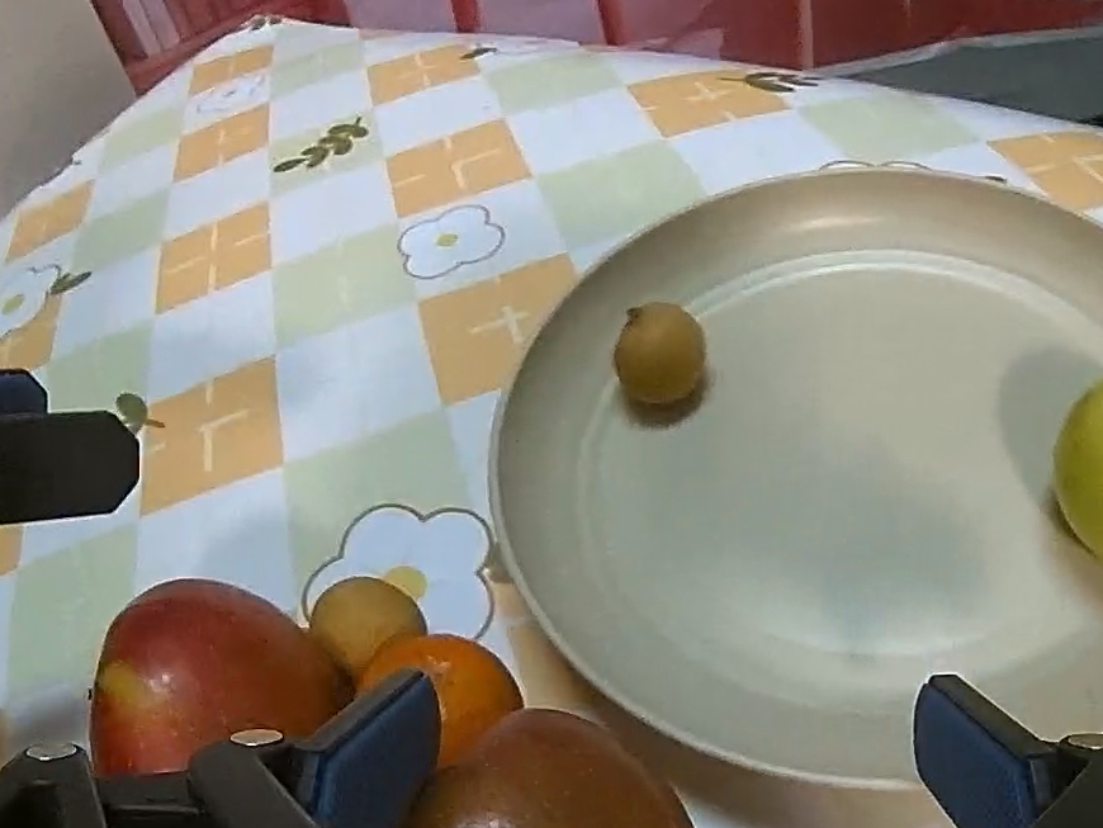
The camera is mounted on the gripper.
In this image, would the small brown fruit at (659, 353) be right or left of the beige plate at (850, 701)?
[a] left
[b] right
a

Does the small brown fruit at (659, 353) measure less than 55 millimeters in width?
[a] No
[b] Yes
b

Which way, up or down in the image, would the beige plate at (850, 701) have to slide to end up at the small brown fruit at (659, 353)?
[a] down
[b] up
b

